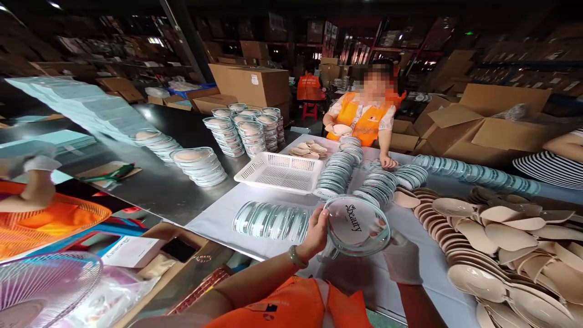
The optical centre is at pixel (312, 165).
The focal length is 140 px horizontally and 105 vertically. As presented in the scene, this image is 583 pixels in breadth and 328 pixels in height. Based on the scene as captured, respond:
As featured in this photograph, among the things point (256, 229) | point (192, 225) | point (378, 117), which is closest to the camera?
point (256, 229)

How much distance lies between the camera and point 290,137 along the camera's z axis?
1433 millimetres

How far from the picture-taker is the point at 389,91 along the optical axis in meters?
2.321

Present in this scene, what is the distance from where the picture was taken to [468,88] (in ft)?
4.645

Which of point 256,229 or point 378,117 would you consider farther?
point 378,117

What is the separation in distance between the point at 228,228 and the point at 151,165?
1025 millimetres

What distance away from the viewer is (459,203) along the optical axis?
598mm

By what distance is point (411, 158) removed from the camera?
3.738 feet

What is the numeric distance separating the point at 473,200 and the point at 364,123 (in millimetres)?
870

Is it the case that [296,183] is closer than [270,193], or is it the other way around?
[270,193]

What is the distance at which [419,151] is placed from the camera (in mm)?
2013

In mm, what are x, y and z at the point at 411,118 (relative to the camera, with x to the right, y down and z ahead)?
(2294, -1445, 3359)

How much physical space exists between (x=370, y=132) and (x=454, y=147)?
3.084 ft

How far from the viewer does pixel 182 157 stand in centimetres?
68.1

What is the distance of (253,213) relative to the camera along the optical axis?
555mm

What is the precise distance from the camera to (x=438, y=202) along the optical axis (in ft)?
2.040

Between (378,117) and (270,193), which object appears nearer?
(270,193)

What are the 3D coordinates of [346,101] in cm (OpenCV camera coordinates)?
(23.8, -61.0, 104.0)

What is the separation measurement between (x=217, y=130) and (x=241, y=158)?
0.328 metres

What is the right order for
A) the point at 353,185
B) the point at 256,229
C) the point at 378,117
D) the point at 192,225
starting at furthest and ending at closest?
the point at 378,117 → the point at 353,185 → the point at 192,225 → the point at 256,229

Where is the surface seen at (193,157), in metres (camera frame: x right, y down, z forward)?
(-0.562, -0.052, 0.682)

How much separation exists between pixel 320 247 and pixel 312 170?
65.5 centimetres

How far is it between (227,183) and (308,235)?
0.754 meters
